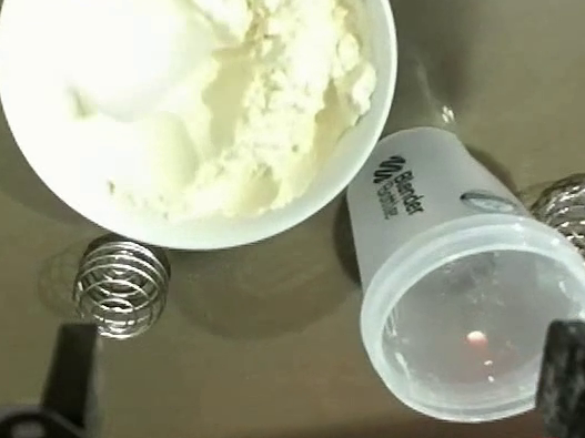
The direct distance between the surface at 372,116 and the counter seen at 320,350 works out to 19.4 centimeters.
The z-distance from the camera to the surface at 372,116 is 35.1 centimeters.
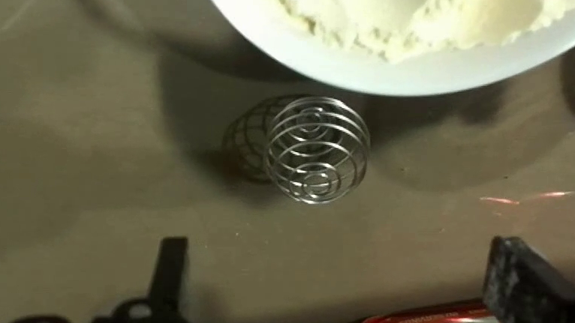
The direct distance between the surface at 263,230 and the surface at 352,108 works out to 10.1 centimeters.
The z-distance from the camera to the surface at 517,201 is 33.0 centimeters.
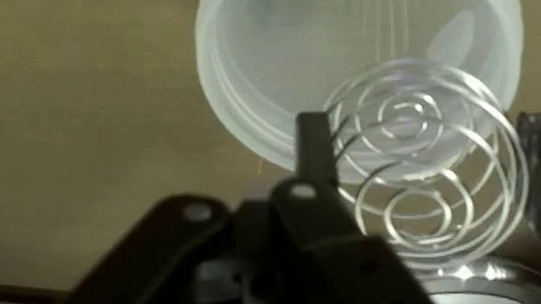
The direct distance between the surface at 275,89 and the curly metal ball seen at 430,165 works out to 5.3 centimeters.
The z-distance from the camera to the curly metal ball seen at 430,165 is 21.2 centimeters.
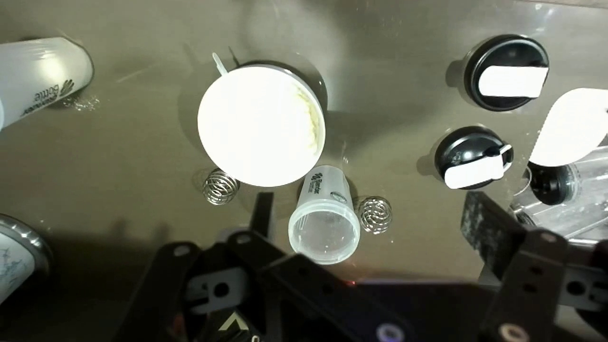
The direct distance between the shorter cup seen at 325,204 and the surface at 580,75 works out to 36.9 centimeters.
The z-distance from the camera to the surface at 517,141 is 49.6 centimeters.
